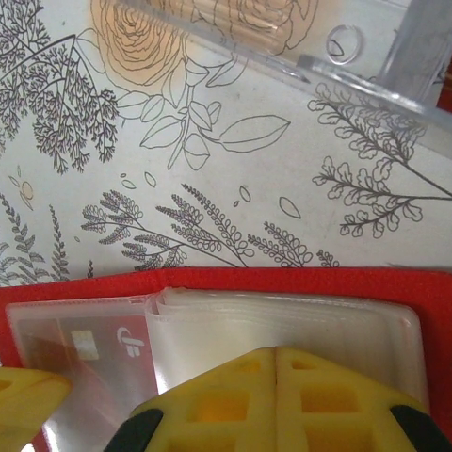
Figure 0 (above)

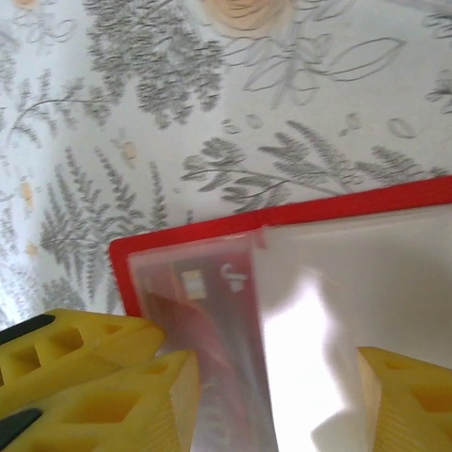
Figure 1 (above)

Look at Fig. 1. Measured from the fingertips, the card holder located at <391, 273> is 4 cm away.
